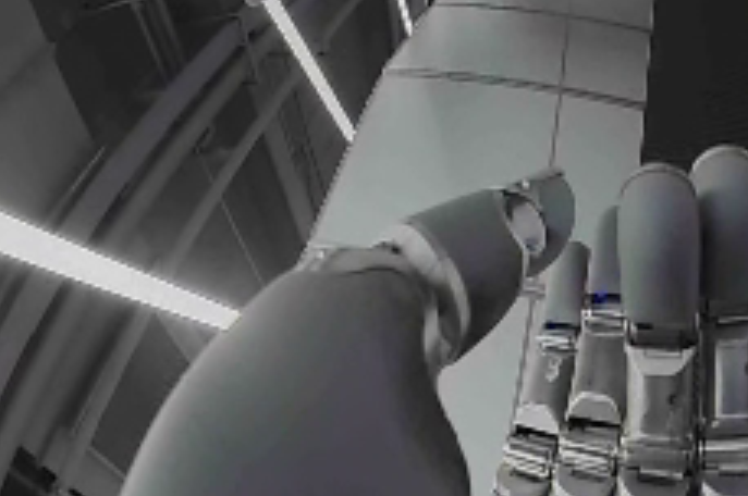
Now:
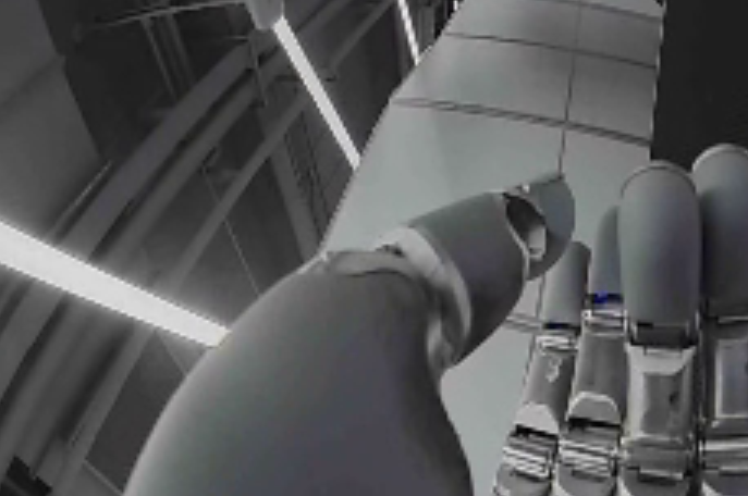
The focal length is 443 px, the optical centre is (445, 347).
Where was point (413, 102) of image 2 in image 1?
[406, 72]
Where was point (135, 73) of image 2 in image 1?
[126, 57]
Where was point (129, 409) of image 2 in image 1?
[131, 392]
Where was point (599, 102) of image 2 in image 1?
[593, 66]
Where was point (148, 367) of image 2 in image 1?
[148, 349]
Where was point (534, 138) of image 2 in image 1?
[529, 104]
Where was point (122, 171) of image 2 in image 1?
[117, 154]
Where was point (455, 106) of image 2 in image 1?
[449, 74]
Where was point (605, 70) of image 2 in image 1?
[599, 34]
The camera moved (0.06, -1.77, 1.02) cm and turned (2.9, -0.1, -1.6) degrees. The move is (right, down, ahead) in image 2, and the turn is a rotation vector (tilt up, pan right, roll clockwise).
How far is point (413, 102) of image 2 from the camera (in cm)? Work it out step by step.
Same point in image 1: (406, 72)
Lens distortion: too large to triangulate
Estimated depth ≈ 200.8 cm
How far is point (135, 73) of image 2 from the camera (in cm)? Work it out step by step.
Same point in image 1: (126, 57)
Lens distortion: too large to triangulate
Estimated depth ≈ 199.7 cm
